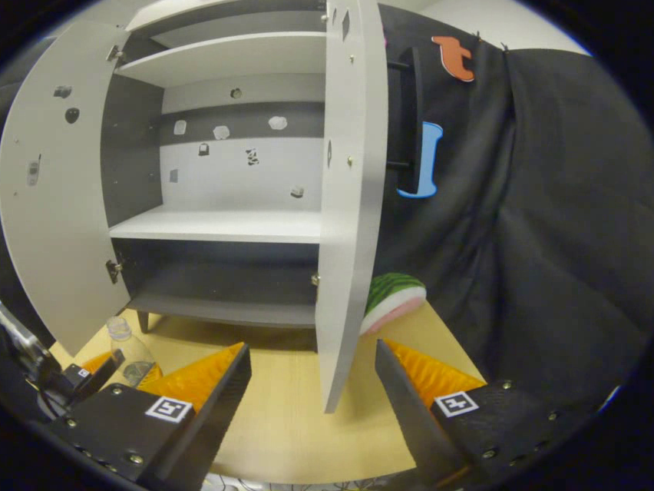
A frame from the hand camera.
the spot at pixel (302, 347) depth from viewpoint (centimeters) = 60.7
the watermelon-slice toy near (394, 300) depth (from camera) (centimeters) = 57.2
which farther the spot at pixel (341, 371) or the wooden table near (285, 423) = wooden table near (285, 423)
